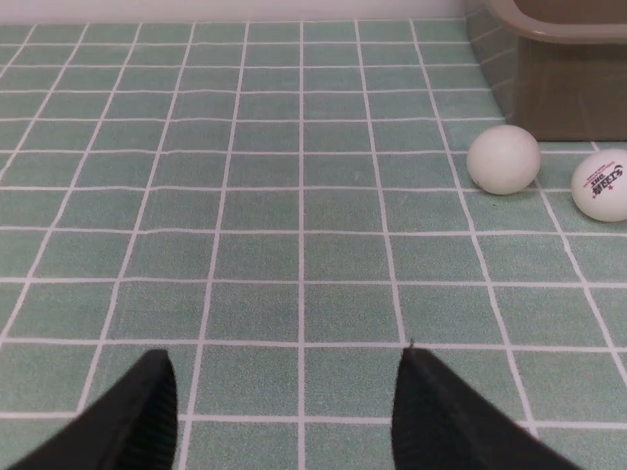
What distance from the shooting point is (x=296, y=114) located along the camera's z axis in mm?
440

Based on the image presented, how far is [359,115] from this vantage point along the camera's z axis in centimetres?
44.1

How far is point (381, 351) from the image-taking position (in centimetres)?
29.4

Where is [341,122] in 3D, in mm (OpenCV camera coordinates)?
(20, -81, 435)

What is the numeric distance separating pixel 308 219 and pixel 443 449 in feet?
0.89

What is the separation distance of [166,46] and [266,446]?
371 millimetres

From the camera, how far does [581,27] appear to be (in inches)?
13.42

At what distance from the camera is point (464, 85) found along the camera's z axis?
0.47 meters

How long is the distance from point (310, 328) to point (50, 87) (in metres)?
0.30

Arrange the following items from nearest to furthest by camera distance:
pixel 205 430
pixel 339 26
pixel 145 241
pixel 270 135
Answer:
pixel 205 430, pixel 145 241, pixel 270 135, pixel 339 26

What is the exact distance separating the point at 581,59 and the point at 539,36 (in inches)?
1.37

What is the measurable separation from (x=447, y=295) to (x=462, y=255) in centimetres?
3.3

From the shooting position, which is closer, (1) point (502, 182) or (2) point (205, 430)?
(2) point (205, 430)

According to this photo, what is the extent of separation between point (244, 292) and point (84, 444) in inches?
9.40

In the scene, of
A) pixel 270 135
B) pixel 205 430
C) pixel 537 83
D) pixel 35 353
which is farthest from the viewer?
pixel 270 135

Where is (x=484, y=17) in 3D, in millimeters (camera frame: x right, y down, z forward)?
(121, -155, 441)

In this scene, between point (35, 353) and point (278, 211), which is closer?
point (35, 353)

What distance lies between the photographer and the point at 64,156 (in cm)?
39.6

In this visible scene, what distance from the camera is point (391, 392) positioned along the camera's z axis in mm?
278

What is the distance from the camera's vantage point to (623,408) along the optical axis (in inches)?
10.94

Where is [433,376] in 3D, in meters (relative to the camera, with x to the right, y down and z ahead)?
(0.020, 0.024, 0.102)

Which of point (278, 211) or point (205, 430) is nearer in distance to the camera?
point (205, 430)

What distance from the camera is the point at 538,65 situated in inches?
14.46
